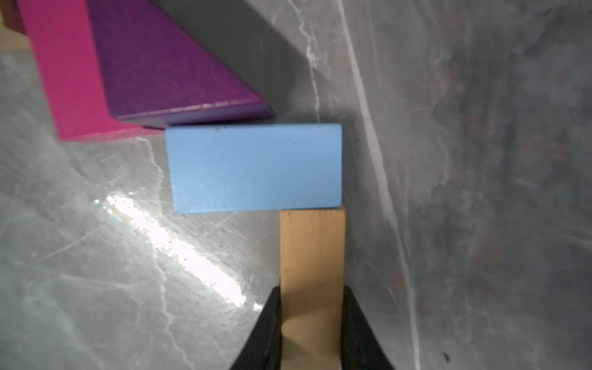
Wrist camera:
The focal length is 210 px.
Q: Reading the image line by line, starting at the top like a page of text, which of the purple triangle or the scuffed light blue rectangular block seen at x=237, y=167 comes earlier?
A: The purple triangle
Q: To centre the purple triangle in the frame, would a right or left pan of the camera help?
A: Left
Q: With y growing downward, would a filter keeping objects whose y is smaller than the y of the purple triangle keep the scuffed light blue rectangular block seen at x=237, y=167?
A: No
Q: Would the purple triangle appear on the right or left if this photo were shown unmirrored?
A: Left
